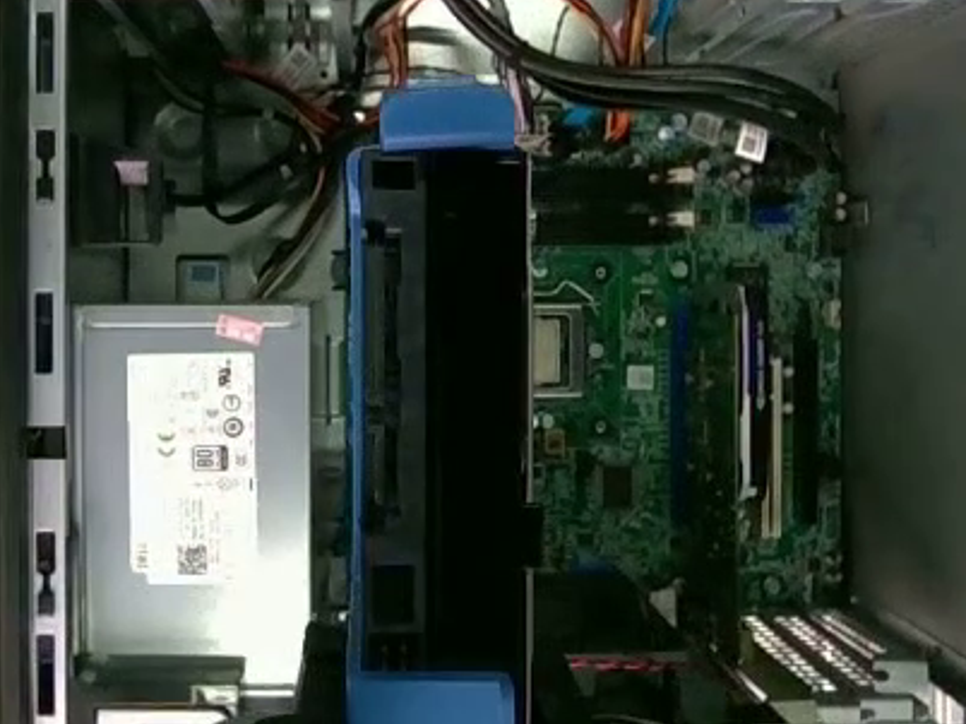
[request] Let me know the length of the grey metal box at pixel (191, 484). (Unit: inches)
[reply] Maybe 4.6 in.
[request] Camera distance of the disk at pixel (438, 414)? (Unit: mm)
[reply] 126 mm, roughly.
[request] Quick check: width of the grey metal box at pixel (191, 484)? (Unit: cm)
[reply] 7.9 cm, roughly.
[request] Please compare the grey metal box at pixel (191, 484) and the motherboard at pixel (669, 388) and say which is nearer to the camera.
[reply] Should be the grey metal box.
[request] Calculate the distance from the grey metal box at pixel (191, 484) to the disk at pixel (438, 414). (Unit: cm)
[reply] That's roughly 21.2 cm.
